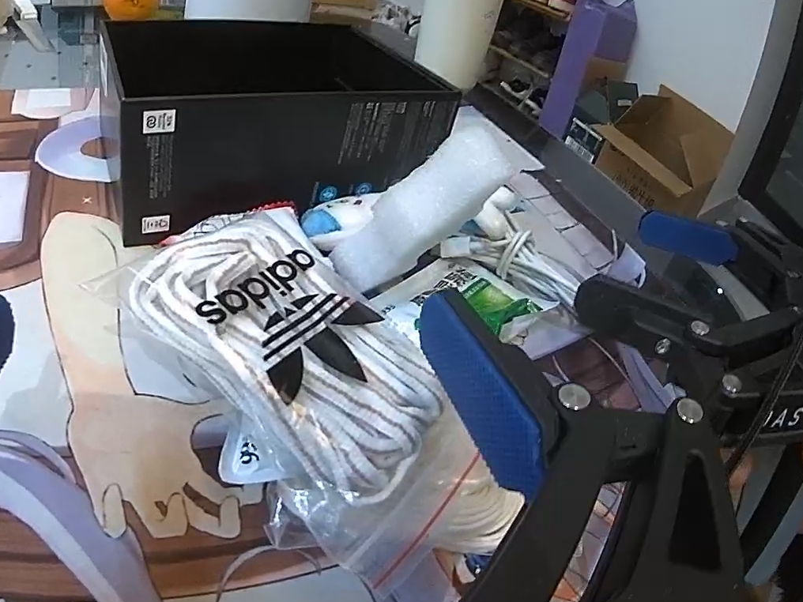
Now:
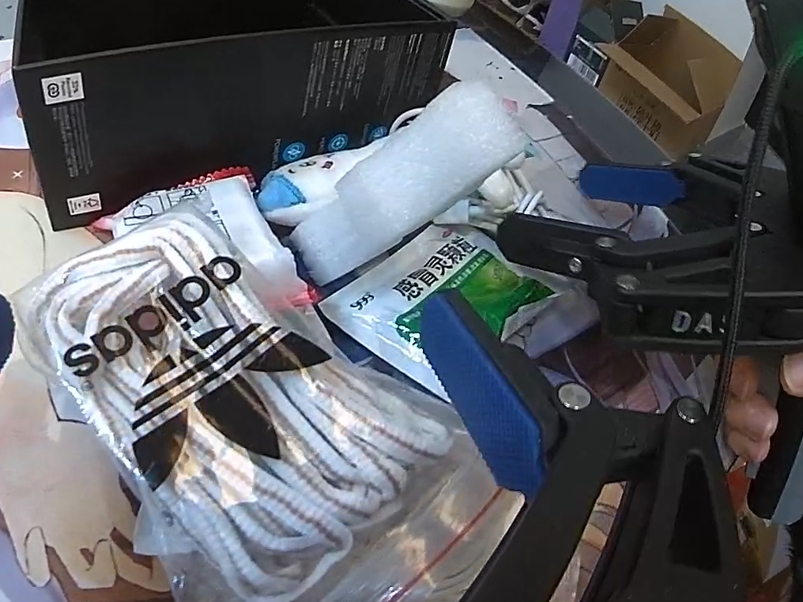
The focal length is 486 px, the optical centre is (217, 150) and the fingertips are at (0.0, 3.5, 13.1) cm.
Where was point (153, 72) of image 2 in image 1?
[226, 116]
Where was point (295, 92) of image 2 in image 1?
[334, 144]
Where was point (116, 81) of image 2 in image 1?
[197, 121]
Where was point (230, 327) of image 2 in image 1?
[315, 295]
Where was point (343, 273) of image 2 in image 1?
[370, 287]
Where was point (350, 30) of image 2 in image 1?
[379, 95]
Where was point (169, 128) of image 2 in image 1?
[234, 164]
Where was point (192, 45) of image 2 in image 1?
[258, 97]
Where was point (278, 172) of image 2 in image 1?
[317, 208]
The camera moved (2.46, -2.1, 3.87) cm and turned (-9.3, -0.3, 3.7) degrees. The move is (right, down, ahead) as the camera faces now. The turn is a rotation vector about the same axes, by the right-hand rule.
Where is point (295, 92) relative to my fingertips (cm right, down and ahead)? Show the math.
Same point in image 1: (334, 144)
Lens distortion: small
Corrected for the turn = (334, 144) rotated by (9.3, 0.3, -3.7) degrees = (335, 56)
Parallax in x = 335 - 295 = 40 px
Pixels from centre = 335 - 217 = 118 px
Depth = (focal length * move right - pixels from centre * move ahead) / parallax = (486 * 2.46 - 118 * 3.87) / 40 = (1195.56 - 456.66) / 40 = 738.9 / 40 = 18.5 cm
Right of the camera = (x - centre x) * depth / focal length = (295 - 217) * 18.5 / 486 = 3.0 cm
Down from the camera = (y - centre y) * depth / focal length = (92 - 150) * 18.5 / 486 = -2.2 cm
Offset = (right, down, depth) - fingertips = (3.0, -2.2, 18.5) - (0.0, 3.5, 13.1) = (3.0, -5.7, 5.4) cm
Is that point where the fingertips would close? no
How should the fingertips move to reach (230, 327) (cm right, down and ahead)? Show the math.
Same point in image 1: (315, 295)
Lens distortion: small
Corrected for the turn = (315, 295) rotated by (9.3, 0.3, -3.7) degrees = (321, 206)
Parallax in y = 206 - 327 = -121 px
Pixels from centre = 206 - 150 = 56 px
Depth = (focal length * move down - pixels from centre * move ahead) / parallax = (486 * (-2.1) - 56 * 3.87) / (-121) = (-1020.6 - 216.72) / (-121) = -1237.32 / (-121) = 10.2 cm
Right of the camera ≈ 0.3 cm
Down from the camera ≈ 3.9 cm
Offset = (right, down, depth) - fingertips = (0.3, 3.9, 10.2) - (0.0, 3.5, 13.1) = (0.3, 0.4, -2.9) cm
Is that point where the fingertips would close? maybe
